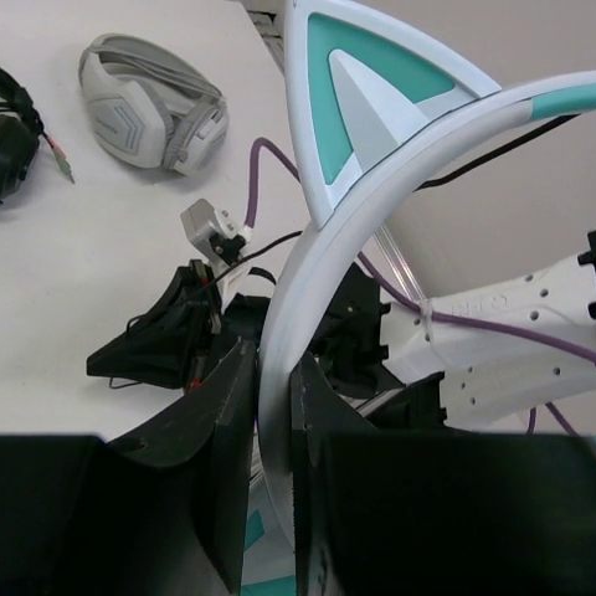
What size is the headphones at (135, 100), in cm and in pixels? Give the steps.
Real size ~ 18.8 cm
Opposite edges: (78, 72), (220, 143)
Size in pixels = sqrt((220 - 78)**2 + (143 - 72)**2) = 159 px
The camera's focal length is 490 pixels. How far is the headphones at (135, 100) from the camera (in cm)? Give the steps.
Distance from the camera = focal length * real size / size in pixels = 490 * 18.8 / 159 = 57.9 cm
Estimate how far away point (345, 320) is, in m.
0.393
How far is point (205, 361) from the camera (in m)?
0.403
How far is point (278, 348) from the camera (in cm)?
12.9
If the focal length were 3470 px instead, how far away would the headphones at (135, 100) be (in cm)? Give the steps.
Distance from the camera = focal length * real size / size in pixels = 3470 * 18.8 / 159 = 410.3 cm
